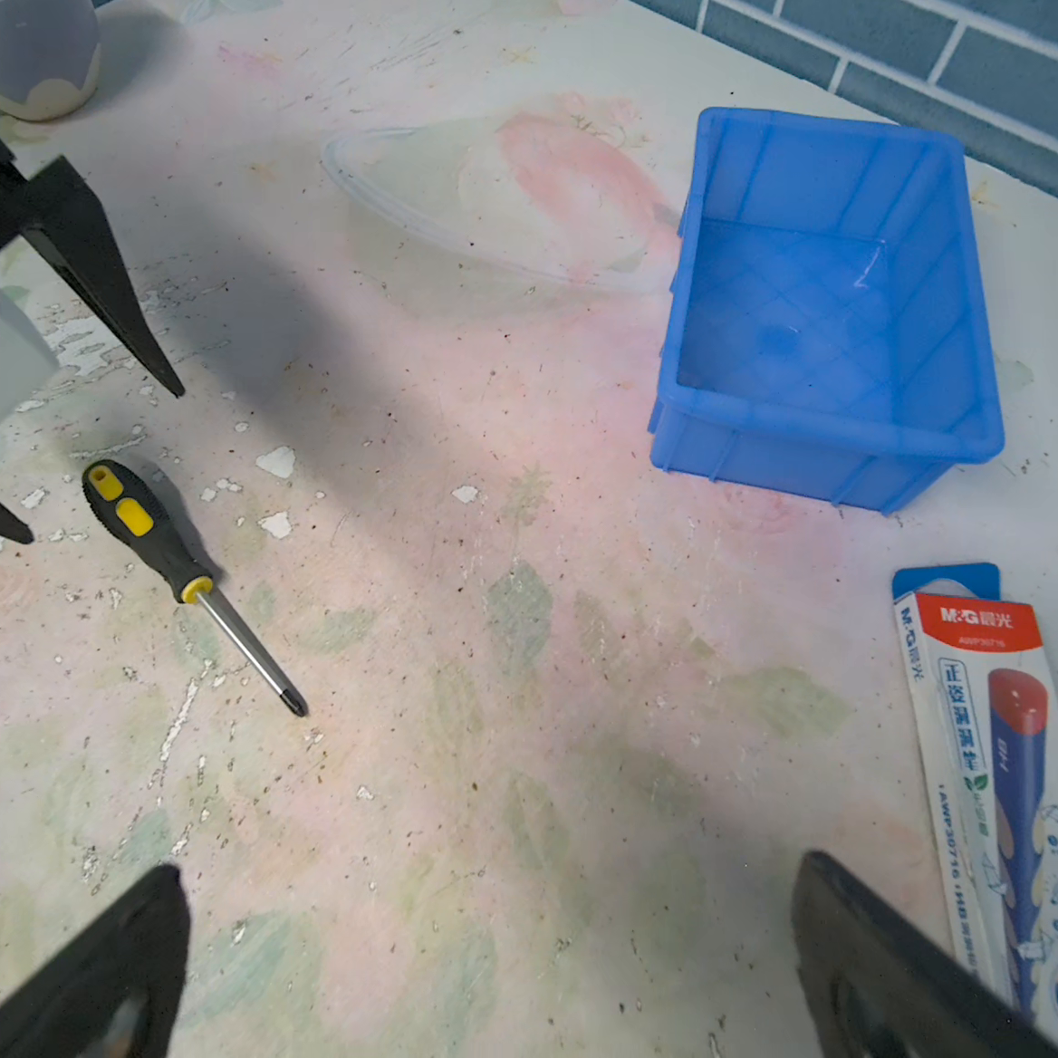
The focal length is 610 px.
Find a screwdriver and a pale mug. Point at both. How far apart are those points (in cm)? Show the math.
Screwdriver: at (117, 494), depth ≈ 29.1 cm
Pale mug: at (8, 25), depth ≈ 39.5 cm
Offset across the image ≈ 31.7 cm
Depth offset = 39.5 − 29.1 = 10.4 cm
Distance = √(offset across the image² + depth offset²) = √(31.7² + 10.4²) = 33.4 cm
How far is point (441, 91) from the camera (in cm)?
46.1
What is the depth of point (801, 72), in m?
0.476
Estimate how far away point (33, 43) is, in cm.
40.8
